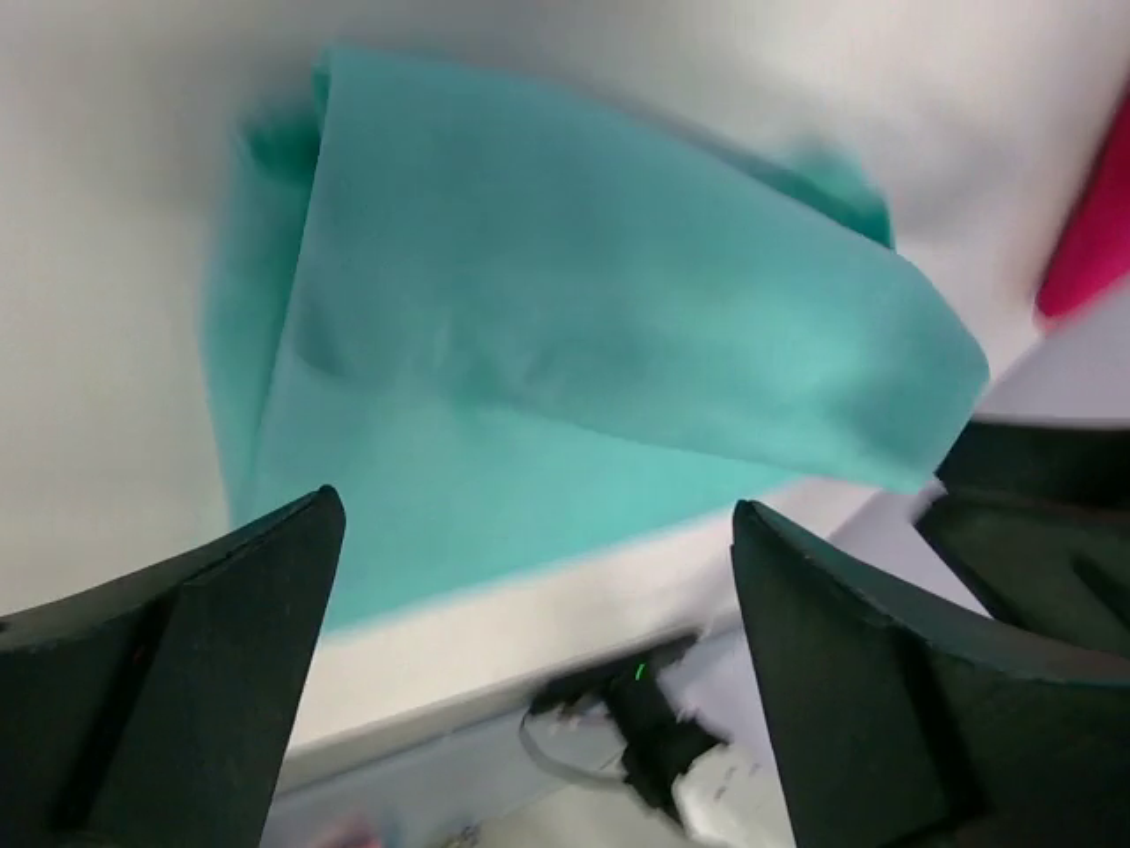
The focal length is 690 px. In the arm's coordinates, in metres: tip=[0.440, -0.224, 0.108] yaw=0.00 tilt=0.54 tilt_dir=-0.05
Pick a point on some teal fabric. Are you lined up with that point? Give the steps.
Teal fabric: pixel (551, 327)
Where the gripper would land: (444, 370)
Gap right in the image ≈ 0.025 m
Gap up in the image ≈ 0.011 m
Image right, in the arm's axes = (cos(yaw), sin(yaw)) = (cos(0.00), sin(0.00)) = (1.000, 0.000)
Image up, in the arm's axes = (-sin(yaw), cos(yaw)) = (0.000, 1.000)
Move = gap right × image right + gap up × image up = 0.025 × (1.000, 0.000) + 0.011 × (0.000, 1.000) = (0.025, 0.011) m
Target = tip + move = (0.440, -0.224) + (0.025, 0.011) = (0.465, -0.213) m
Distance to move = √(0.025² + 0.011²) = 0.027 m
Lined up (within 0.02 m)? 0.027 ≥ 0.02, so no
